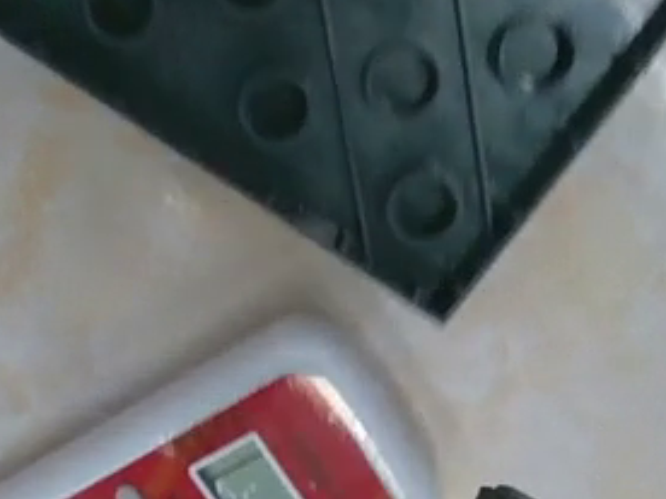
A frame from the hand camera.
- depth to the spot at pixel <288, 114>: 0.191 m
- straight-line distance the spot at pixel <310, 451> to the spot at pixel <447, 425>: 0.032 m
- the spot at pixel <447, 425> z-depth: 0.216 m
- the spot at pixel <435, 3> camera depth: 0.187 m
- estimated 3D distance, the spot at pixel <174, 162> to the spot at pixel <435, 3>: 0.056 m
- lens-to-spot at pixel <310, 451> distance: 0.200 m
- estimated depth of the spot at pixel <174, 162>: 0.202 m
